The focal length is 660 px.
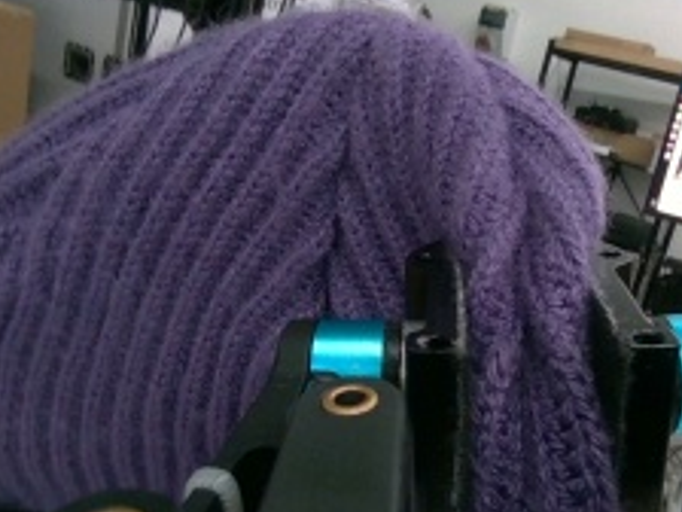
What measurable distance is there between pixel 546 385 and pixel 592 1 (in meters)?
3.259

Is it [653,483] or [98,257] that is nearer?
[653,483]

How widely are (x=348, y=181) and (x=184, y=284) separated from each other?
0.104 feet

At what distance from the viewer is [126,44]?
201.9cm

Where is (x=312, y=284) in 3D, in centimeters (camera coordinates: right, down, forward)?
(-0.4, 0.4, 10.3)

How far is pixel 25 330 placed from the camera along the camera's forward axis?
13.6cm

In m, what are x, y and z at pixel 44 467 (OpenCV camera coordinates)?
(-0.063, 0.046, 0.154)

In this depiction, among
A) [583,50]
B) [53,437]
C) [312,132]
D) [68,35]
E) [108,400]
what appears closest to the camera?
[312,132]

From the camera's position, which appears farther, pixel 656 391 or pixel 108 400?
pixel 108 400

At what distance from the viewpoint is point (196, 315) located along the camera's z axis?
4.33 inches

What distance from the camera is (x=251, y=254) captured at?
0.106m

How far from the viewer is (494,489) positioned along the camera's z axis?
0.270ft

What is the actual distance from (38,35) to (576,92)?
2.282 m

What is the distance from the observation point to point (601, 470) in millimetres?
78

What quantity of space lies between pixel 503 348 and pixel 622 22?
3.197 metres

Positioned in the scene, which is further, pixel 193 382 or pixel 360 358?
pixel 193 382

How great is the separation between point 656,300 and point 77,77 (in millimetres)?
2273

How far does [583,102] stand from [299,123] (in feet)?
10.938

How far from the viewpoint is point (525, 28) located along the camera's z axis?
3135 millimetres

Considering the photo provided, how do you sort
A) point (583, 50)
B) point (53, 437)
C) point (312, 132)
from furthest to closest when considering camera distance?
point (583, 50) → point (53, 437) → point (312, 132)

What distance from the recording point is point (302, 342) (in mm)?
85

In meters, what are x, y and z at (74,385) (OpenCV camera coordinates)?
(-0.048, 0.024, 0.130)

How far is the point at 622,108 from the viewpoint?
3.017 meters
